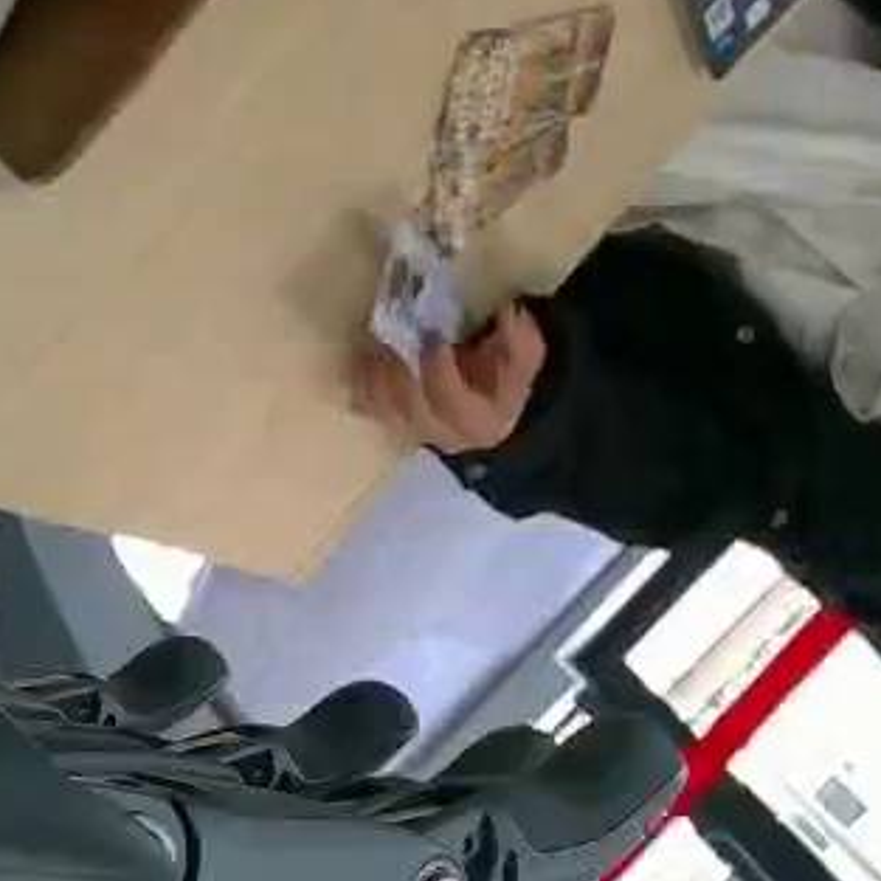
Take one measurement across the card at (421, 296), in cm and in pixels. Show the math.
Real span: about 5.7 cm
Opposite edges: (405, 359), (435, 248)
Span in pixels = sqrt((435 - 405)^2 + (359 - 248)^2) = 115 px
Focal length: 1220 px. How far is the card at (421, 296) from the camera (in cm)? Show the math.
Depth = focal length * real span / span in pixels = 1220 * 5.7 / 115 = 60.5 cm
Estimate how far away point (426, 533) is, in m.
2.604
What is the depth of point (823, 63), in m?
0.793
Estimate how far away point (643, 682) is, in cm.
375.2
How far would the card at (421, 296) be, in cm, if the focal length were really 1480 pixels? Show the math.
Depth = focal length * real span / span in pixels = 1480 * 5.7 / 115 = 73.4 cm
